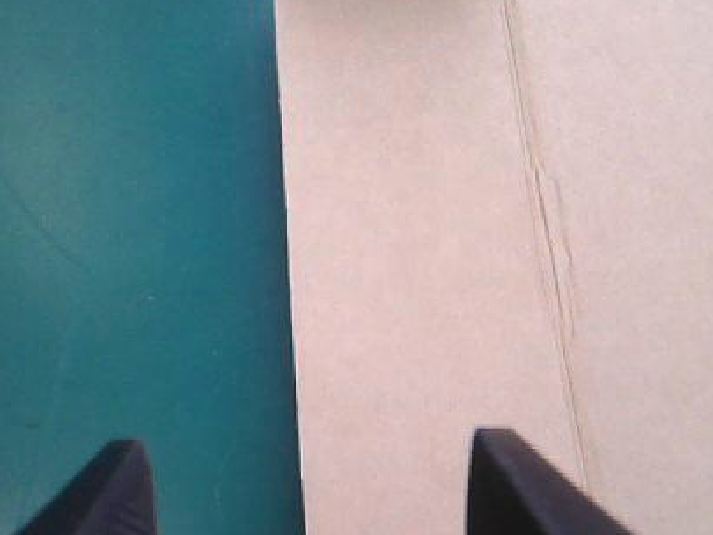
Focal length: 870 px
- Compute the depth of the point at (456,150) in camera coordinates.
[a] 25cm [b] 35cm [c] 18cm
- [b] 35cm
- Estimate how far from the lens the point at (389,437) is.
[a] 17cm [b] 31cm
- [b] 31cm
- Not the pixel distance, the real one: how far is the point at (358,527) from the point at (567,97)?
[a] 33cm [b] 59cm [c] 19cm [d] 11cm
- [c] 19cm
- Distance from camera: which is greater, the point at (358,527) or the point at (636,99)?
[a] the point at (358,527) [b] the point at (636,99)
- [b] the point at (636,99)
